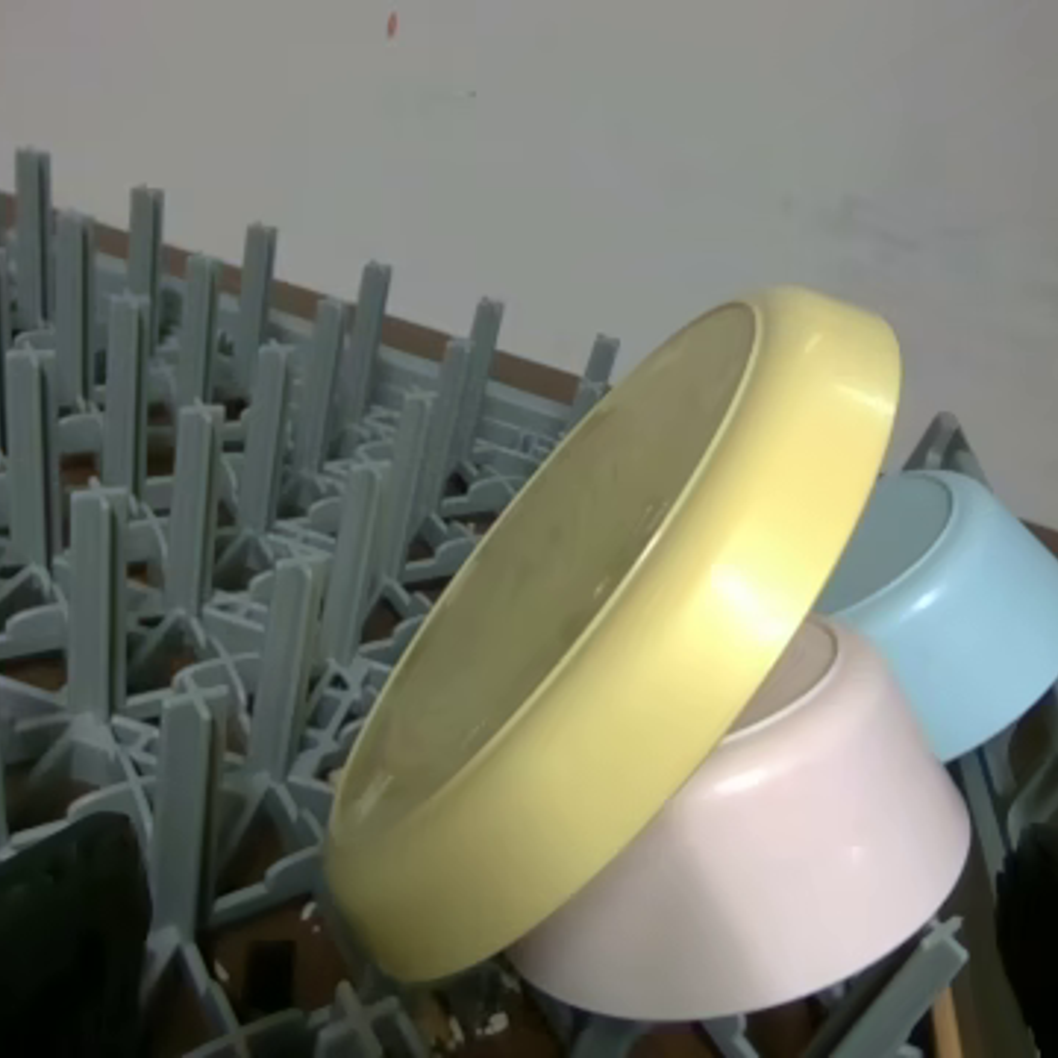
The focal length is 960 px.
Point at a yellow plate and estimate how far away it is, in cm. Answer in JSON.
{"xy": [633, 592], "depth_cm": 14.8}
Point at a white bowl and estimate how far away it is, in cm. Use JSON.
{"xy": [789, 868], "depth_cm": 18.7}
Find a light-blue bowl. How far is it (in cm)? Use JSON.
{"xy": [959, 592], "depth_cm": 26.9}
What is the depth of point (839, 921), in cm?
18.7
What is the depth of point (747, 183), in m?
0.547
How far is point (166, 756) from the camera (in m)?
0.196
